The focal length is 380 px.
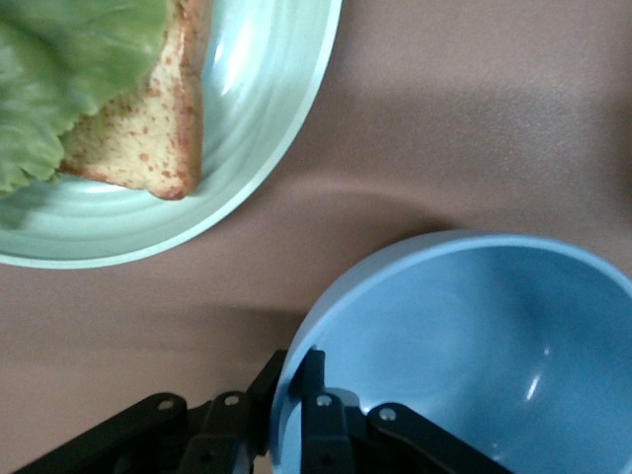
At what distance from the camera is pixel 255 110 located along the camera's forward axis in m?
0.13

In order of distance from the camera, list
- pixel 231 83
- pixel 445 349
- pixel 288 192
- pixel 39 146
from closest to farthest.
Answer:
1. pixel 39 146
2. pixel 231 83
3. pixel 288 192
4. pixel 445 349

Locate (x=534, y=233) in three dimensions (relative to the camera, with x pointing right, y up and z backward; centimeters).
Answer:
(9.3, 0.3, -16.4)

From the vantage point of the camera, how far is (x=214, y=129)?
138 millimetres

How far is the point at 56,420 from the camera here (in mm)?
195

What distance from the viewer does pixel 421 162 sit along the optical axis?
0.502ft

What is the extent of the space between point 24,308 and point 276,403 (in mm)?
132

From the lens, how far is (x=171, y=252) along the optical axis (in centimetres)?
16.5

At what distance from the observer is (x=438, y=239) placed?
0.409ft

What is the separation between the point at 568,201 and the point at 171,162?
0.16m

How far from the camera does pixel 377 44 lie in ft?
0.45

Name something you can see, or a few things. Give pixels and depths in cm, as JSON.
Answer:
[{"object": "bowl", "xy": [474, 356], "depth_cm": 17.6}]

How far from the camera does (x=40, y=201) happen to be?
145 mm

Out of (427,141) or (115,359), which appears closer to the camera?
(427,141)

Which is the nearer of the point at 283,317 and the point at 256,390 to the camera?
the point at 256,390

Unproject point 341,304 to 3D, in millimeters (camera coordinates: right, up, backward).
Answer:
(7, -19, -115)

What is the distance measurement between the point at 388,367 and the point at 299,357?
7.4 centimetres

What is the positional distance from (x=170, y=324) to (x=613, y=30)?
213 mm
